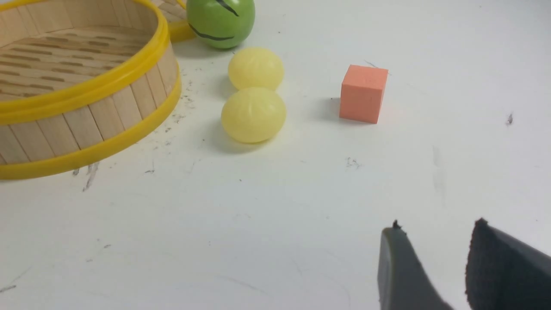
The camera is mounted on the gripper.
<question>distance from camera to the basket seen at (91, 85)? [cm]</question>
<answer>29.3 centimetres from the camera.</answer>
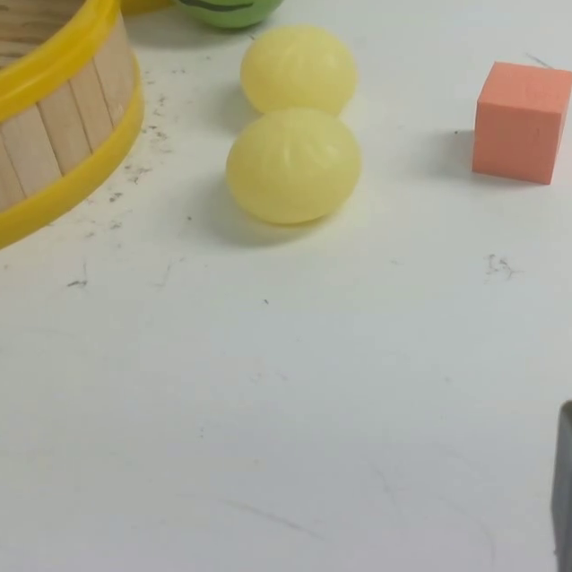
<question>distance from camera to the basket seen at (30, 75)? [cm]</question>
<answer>31.2 centimetres from the camera.</answer>
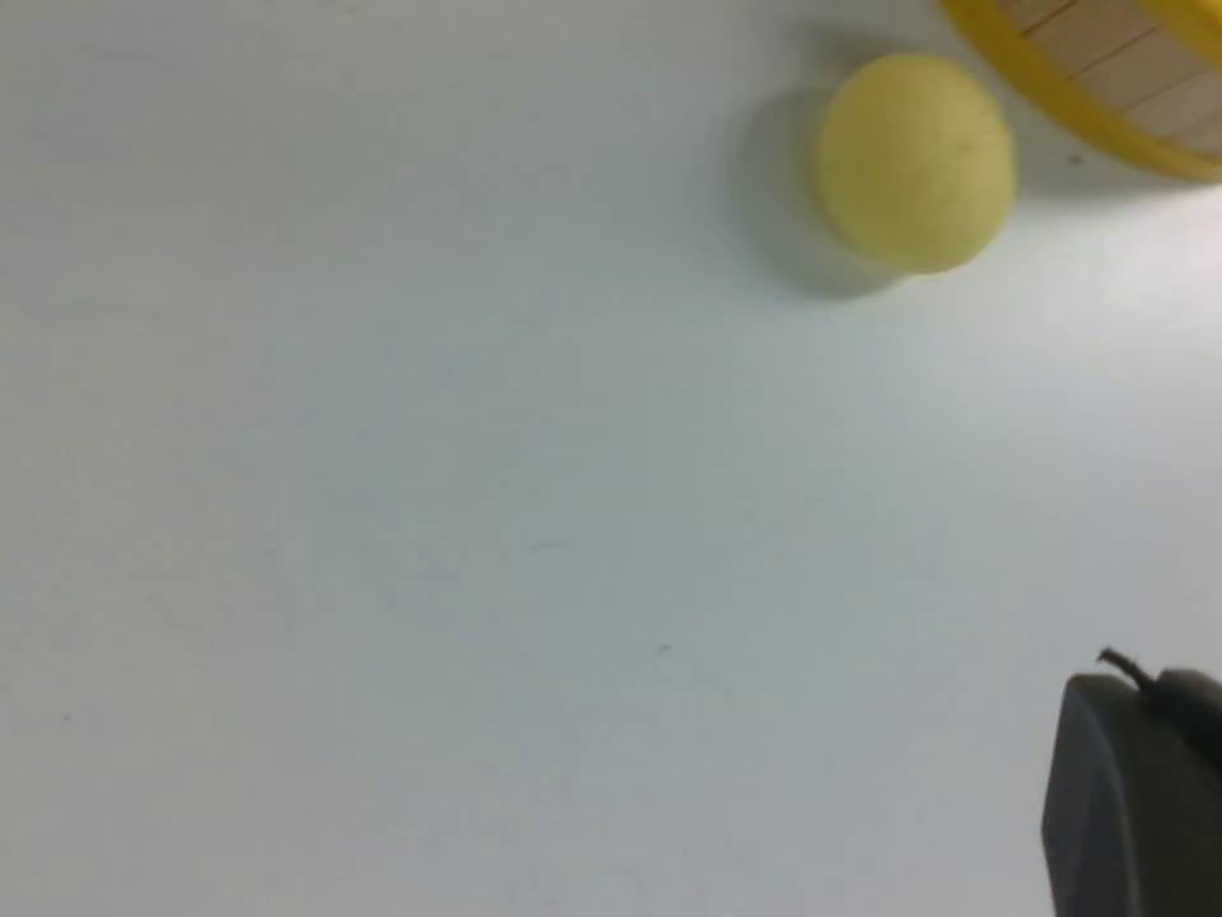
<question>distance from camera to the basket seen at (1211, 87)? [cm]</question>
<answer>30.3 centimetres from the camera.</answer>
